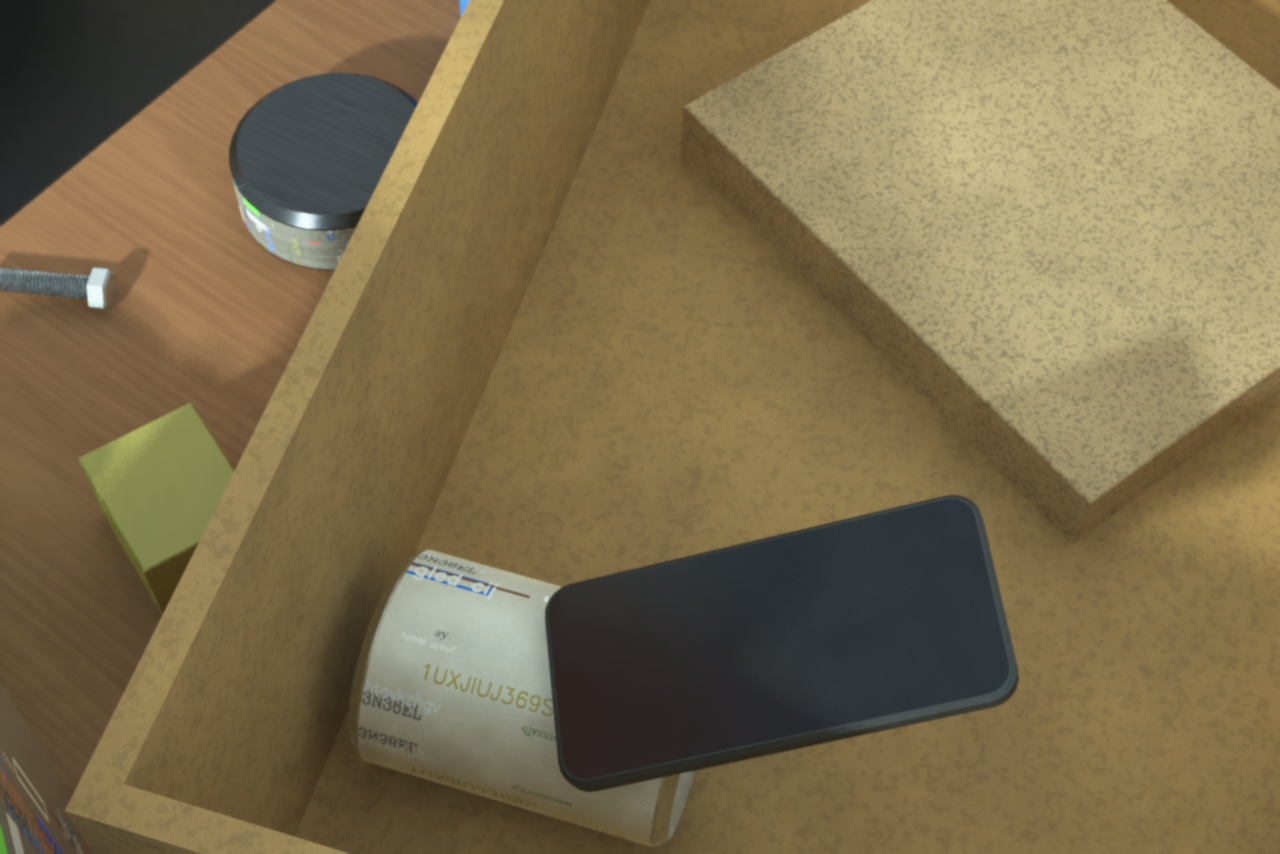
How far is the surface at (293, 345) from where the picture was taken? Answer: 745 millimeters
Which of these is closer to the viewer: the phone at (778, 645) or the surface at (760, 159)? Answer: the phone at (778, 645)
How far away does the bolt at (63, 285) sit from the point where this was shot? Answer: 745 millimeters
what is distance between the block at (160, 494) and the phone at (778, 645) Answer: 240 millimeters
